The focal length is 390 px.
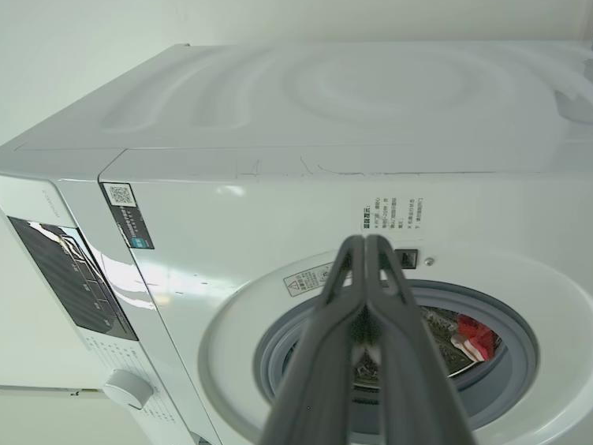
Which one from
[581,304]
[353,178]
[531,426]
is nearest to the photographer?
[353,178]

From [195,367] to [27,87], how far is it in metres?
0.831

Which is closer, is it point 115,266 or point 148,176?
point 148,176

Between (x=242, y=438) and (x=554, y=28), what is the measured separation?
0.924 metres

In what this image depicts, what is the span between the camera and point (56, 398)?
159.0cm

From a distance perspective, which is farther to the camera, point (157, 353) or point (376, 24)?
point (376, 24)

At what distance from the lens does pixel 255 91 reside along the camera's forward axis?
1.516 feet

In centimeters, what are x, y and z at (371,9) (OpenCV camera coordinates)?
(14.7, -42.2, 75.2)

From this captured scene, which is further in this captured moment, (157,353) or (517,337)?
(157,353)

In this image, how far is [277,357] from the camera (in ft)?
1.483

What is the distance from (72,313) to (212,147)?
10.13 inches

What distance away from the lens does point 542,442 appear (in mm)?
489

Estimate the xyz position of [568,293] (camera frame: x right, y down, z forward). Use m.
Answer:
(0.270, 0.071, 0.348)

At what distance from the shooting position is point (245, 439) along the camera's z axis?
21.63 inches

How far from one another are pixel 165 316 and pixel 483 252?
313 millimetres

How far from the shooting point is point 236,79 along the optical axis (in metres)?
0.510

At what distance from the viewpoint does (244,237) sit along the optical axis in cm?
33.1

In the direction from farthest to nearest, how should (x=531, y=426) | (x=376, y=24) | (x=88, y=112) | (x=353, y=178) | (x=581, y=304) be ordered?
(x=376, y=24)
(x=531, y=426)
(x=88, y=112)
(x=581, y=304)
(x=353, y=178)

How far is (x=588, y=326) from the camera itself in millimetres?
370

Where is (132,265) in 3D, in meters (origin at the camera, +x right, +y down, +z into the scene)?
(-0.144, 0.038, 0.372)

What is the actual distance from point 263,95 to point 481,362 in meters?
0.491

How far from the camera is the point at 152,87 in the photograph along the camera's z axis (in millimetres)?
496

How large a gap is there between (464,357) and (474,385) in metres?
0.054
